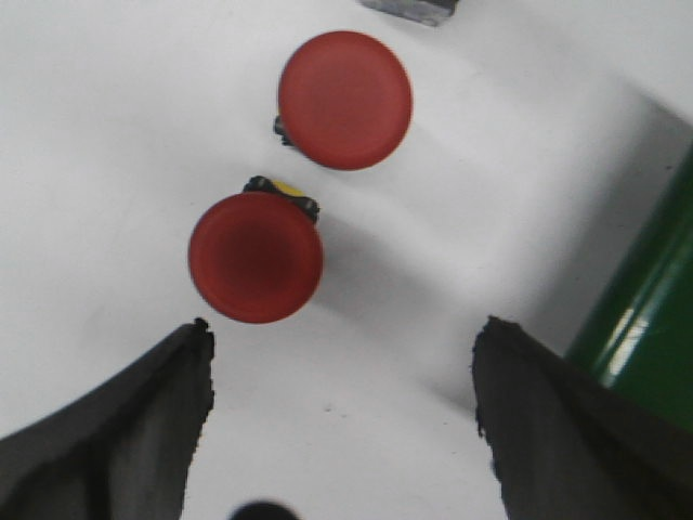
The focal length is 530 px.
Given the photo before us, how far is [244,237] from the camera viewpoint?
0.490 ft

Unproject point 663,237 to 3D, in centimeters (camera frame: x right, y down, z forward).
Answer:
(10.0, 0.1, 17.0)

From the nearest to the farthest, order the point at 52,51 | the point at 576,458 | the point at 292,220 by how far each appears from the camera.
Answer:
the point at 576,458, the point at 292,220, the point at 52,51

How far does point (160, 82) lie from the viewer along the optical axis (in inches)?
8.47

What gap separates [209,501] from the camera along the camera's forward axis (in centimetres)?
23.6

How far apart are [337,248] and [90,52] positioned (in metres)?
0.126

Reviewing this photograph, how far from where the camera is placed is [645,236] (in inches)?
6.85

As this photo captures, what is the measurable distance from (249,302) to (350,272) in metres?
0.084

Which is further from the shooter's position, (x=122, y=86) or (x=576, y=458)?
(x=122, y=86)

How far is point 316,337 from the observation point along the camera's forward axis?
231 mm

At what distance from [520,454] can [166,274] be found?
0.167 meters

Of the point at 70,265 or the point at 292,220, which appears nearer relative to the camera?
the point at 292,220

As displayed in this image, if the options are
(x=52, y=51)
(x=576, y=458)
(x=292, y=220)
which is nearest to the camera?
(x=576, y=458)

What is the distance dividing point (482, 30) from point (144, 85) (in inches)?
5.52

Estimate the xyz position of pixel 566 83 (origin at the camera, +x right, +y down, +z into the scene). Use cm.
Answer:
(9.3, -6.5, 22.7)

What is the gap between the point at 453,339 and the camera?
236 mm

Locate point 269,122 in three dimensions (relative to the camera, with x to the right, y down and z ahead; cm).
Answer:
(-3.2, -4.7, 22.0)

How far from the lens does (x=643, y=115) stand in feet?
0.758

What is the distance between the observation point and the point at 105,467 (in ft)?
0.233

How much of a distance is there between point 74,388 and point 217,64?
0.486ft

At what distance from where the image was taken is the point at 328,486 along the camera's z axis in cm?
23.9

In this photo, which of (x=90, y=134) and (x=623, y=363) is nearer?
(x=623, y=363)
